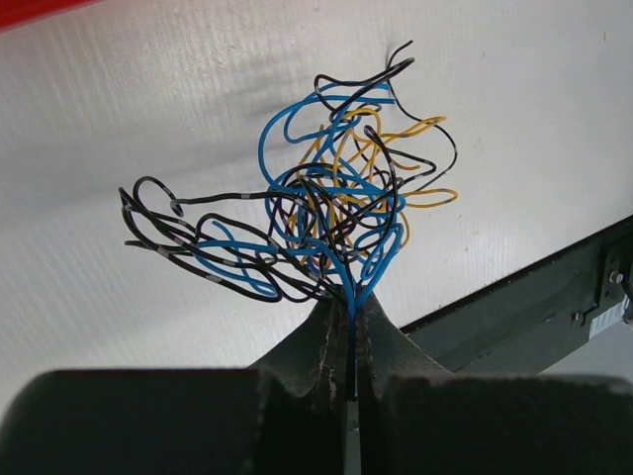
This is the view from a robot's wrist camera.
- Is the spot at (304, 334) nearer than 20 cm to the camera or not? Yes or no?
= Yes
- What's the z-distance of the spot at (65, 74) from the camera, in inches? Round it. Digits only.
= 7
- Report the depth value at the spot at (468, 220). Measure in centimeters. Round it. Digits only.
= 30
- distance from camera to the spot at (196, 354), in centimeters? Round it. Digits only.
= 25
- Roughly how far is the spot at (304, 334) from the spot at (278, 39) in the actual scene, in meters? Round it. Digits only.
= 0.16
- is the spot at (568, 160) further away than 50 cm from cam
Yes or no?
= No
